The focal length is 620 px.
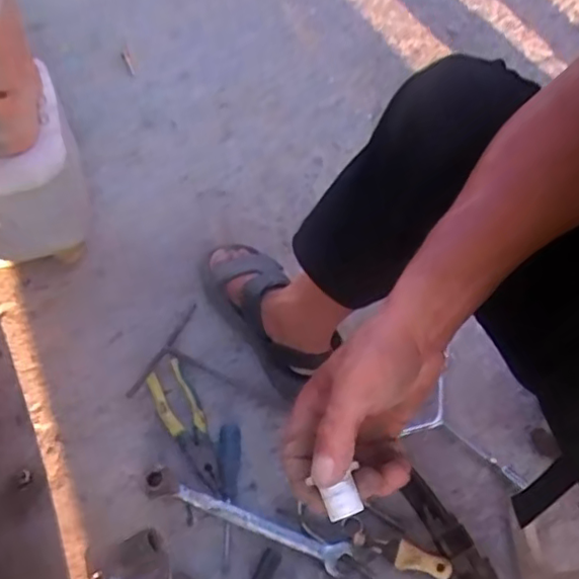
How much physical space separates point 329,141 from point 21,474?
81.2cm

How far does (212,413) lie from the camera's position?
0.85 m

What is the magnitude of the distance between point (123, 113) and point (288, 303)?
25.49 inches

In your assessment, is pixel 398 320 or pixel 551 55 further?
pixel 551 55

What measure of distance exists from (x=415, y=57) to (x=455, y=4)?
26.1cm

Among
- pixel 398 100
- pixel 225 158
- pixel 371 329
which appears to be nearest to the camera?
pixel 371 329

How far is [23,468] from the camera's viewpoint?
0.80 metres

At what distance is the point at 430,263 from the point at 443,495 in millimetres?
499

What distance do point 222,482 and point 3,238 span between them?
0.43 meters

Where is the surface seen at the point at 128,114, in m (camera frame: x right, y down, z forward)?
(-0.320, -0.346, 1.229)

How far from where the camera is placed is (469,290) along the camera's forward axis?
427mm

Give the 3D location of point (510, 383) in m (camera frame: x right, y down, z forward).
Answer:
(0.322, 0.137, 0.904)

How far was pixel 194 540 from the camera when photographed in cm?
76.7

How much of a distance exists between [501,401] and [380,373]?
1.906ft

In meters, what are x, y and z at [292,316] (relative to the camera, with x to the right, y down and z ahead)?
(0.003, 0.035, 0.799)

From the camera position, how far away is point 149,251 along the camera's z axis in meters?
1.01

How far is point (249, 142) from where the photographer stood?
3.923ft

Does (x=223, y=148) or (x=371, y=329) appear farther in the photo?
(x=223, y=148)

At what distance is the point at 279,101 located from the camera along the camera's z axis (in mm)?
1267

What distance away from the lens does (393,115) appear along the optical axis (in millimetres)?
564

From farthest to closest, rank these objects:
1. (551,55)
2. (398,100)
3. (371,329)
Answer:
(551,55)
(398,100)
(371,329)

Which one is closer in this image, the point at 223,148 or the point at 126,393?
the point at 126,393

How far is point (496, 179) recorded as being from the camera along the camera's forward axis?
17.11 inches
